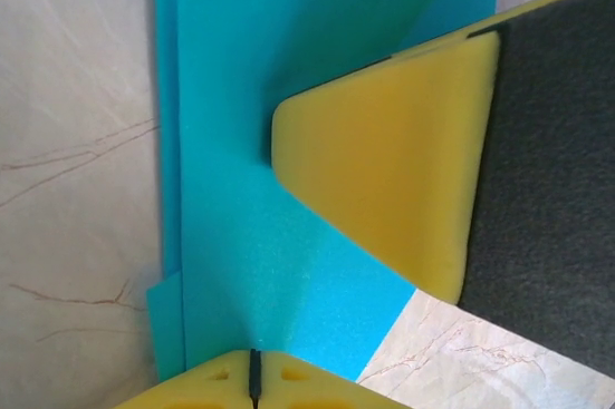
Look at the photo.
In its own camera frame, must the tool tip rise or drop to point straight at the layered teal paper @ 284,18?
up
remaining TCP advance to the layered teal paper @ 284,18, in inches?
0.7
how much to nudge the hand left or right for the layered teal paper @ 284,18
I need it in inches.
right by 0.2
